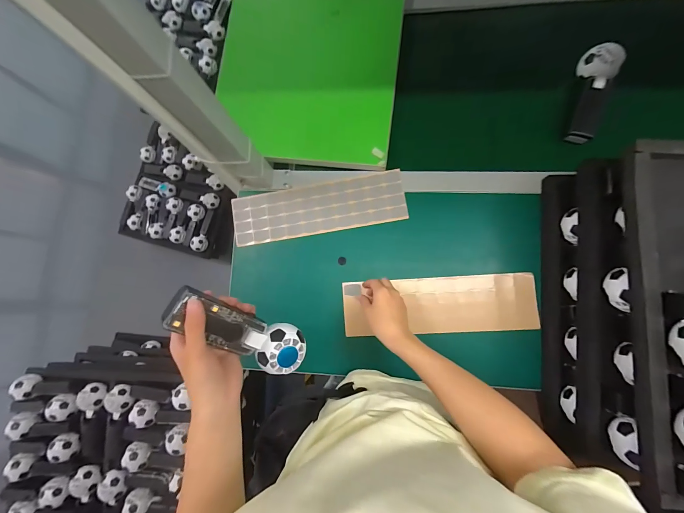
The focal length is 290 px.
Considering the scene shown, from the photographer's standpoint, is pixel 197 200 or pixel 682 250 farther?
pixel 197 200

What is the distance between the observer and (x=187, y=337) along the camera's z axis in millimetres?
284

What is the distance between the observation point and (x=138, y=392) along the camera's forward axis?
73.6 centimetres

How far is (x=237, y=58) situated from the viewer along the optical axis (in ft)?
1.952

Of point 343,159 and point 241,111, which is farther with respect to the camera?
point 343,159

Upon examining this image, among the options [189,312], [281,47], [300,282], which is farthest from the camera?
[281,47]

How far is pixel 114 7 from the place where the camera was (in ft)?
0.712

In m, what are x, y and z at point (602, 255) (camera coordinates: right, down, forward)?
(0.377, -0.002, 0.420)

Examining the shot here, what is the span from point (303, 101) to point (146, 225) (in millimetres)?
882

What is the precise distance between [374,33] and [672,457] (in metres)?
0.865

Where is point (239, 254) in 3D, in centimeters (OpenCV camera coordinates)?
(-20.2, -0.5, 57.4)

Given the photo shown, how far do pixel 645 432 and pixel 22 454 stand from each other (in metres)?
1.252

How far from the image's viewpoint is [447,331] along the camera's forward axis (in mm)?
523

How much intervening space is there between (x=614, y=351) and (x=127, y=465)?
3.267ft

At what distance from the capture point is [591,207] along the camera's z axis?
43.7 centimetres

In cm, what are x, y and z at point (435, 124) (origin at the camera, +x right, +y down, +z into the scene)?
(23.4, -33.2, 73.0)

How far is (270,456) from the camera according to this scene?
1.495ft

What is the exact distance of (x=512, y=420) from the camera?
0.309 metres

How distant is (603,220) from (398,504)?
1.530 feet

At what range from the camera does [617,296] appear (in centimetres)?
39.6

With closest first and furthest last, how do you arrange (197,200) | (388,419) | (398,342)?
(388,419), (398,342), (197,200)

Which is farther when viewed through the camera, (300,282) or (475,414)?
(300,282)

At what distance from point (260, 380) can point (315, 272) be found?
0.690 metres
